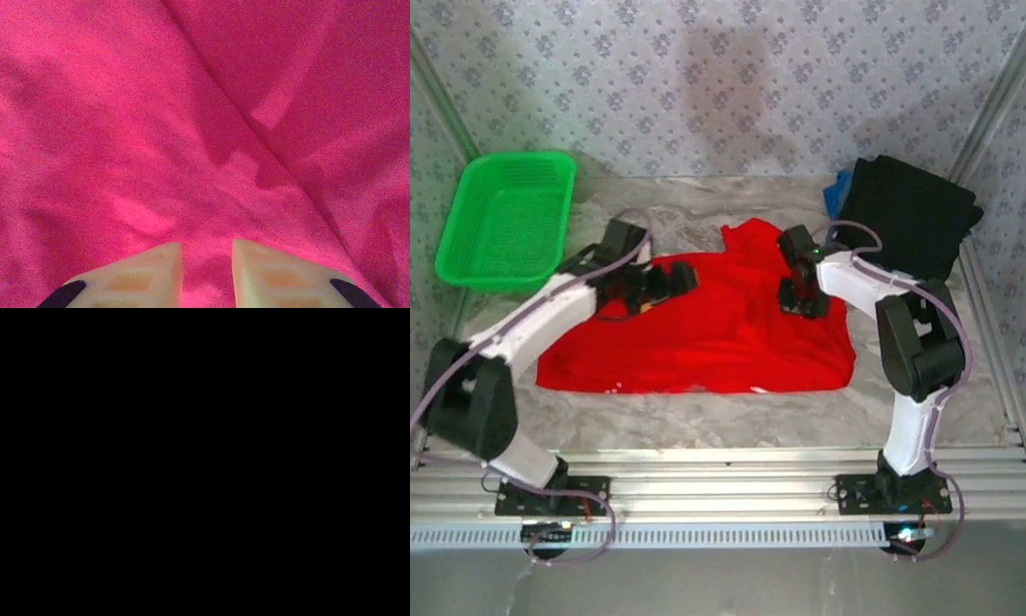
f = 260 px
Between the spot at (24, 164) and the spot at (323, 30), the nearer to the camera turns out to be the spot at (323, 30).
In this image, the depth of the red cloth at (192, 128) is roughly 0.104 m.
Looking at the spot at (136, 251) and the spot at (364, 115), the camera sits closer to the spot at (364, 115).
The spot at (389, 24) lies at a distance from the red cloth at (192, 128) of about 0.078 m.
